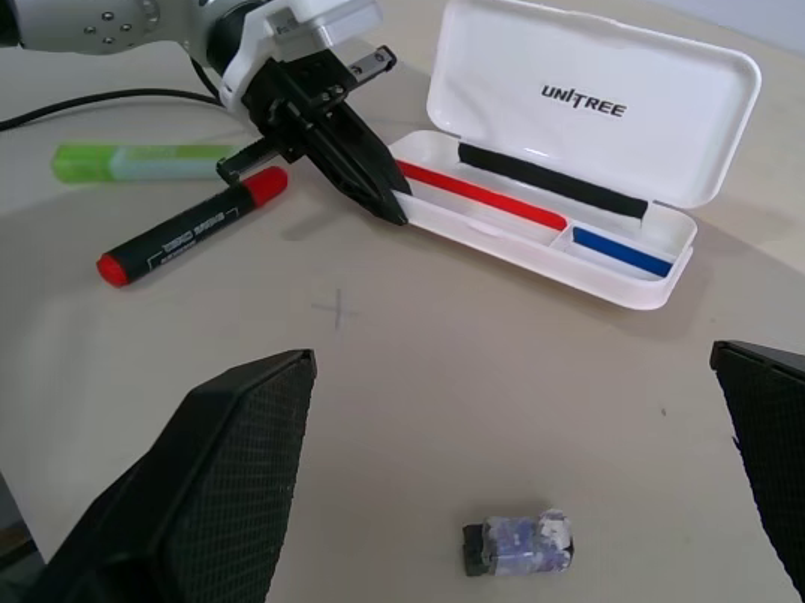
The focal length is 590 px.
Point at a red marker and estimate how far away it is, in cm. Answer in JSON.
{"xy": [177, 234], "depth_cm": 31.1}
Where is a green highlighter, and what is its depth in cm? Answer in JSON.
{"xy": [78, 162], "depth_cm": 34.8}
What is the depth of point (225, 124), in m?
0.414
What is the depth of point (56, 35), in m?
0.287
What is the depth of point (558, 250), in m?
0.336
